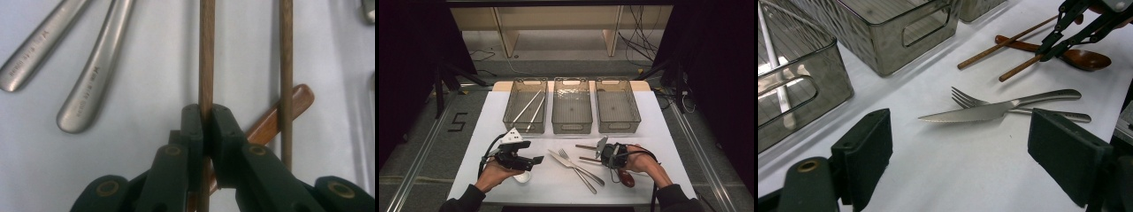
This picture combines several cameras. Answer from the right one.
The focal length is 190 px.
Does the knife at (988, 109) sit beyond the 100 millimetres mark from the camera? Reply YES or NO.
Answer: YES
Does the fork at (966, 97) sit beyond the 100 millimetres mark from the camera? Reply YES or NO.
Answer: YES
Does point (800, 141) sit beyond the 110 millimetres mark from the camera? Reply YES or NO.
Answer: YES
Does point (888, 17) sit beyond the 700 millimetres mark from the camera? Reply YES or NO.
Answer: NO
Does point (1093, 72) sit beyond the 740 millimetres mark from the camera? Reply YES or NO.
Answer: NO
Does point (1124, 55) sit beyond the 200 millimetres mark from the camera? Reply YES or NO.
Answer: YES
